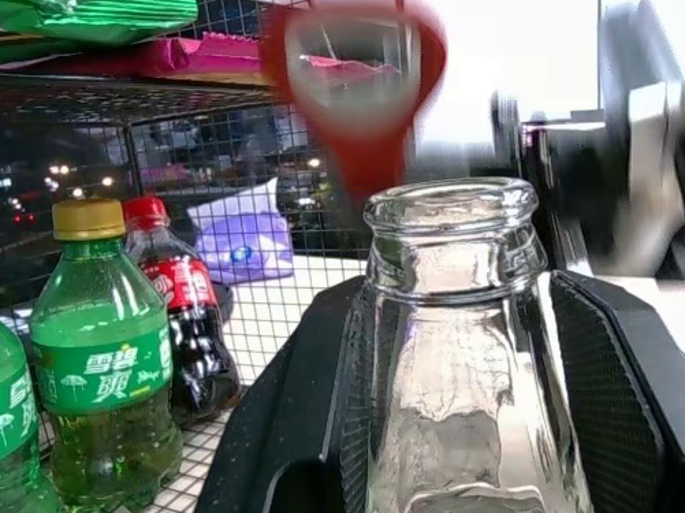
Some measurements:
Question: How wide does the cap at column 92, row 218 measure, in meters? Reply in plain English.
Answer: The breadth of the cap at column 92, row 218 is about 0.019 m.

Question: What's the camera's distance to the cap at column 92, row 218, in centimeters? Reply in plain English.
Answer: The z-distance from the camera to the cap at column 92, row 218 is 25.5 cm.

